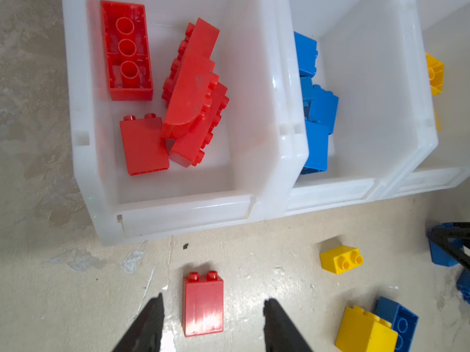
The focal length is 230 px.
(1) How far across, left or right, is the red brick from the jaws? Give it in inches.
Solution: It's 0.3 inches to the left.
(2) How much more must the gripper move forward for its fingers to be level with the red brick? Give it in inches.
Solution: 2.2 inches.
